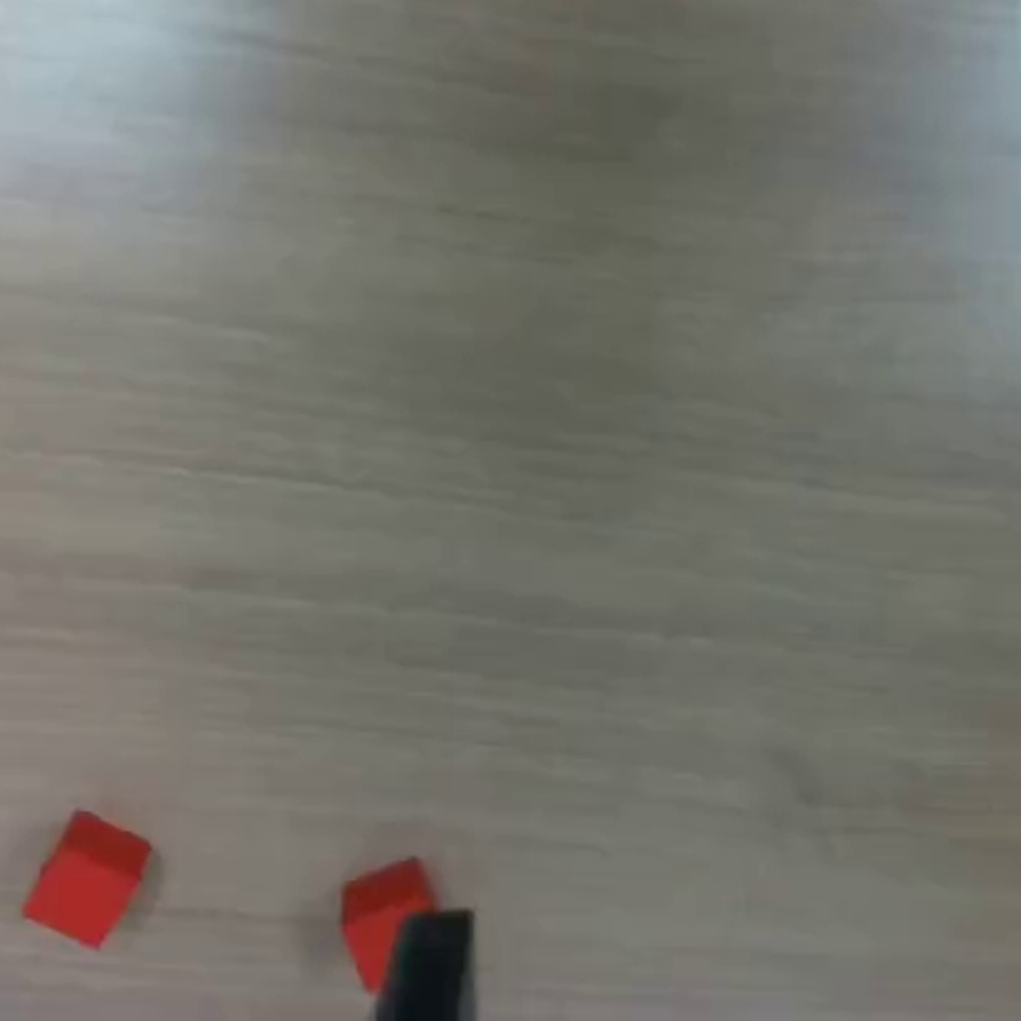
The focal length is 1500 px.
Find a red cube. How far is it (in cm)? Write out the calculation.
Location: (90, 879)
Edge pixels: (51, 861), (128, 899)
Span in the image = sqrt((128 - 51)^2 + (899 - 861)^2) = 86 px
Real span: about 2.5 cm
Distance from the camera = focal length * real span / span in the image = 1500 * 2.5 / 86 = 43.6 cm
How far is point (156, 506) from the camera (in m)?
0.45
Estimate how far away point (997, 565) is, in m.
0.49
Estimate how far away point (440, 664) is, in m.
0.48
